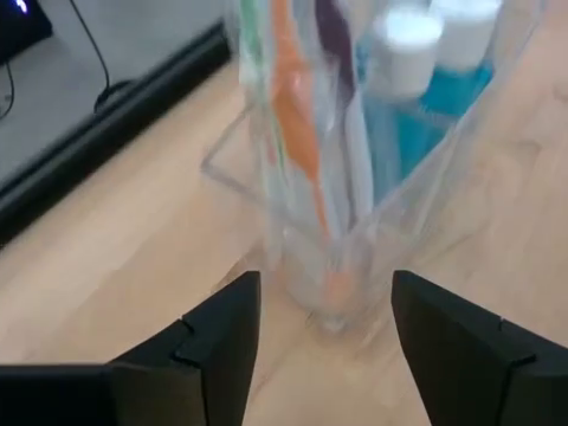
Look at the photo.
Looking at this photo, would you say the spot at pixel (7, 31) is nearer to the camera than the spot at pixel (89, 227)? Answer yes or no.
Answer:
No
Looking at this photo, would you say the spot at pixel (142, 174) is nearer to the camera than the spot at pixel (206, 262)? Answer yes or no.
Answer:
No
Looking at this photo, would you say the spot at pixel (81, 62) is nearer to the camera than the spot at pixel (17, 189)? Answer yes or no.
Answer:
No
